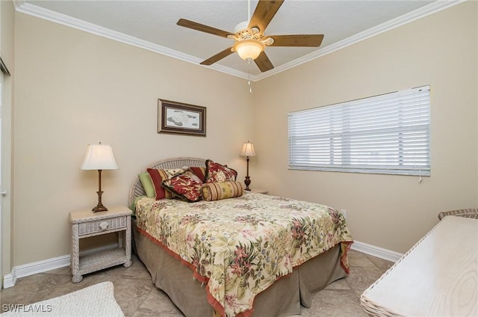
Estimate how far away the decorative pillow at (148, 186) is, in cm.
291.1
